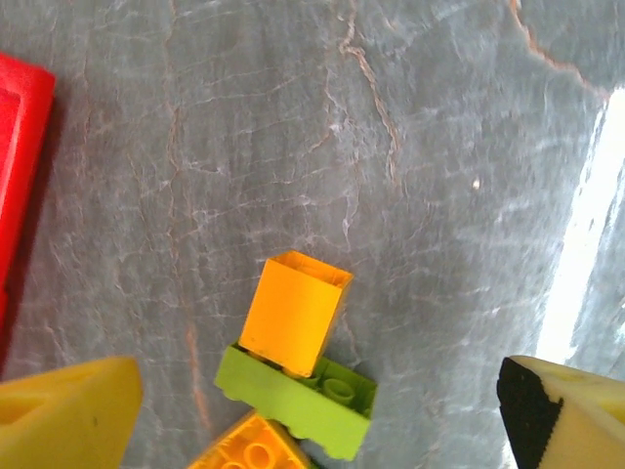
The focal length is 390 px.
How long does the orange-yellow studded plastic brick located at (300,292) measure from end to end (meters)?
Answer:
It comes to about 0.047m.
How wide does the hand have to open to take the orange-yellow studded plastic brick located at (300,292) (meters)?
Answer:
Approximately 0.032m.
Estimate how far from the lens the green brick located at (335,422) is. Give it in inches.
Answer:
Around 5.8in.
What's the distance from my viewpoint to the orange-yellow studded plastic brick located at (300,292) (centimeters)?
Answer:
Depth: 14.8cm.
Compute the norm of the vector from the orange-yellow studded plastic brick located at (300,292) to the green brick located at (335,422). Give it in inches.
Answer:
They're about 2.0in apart.
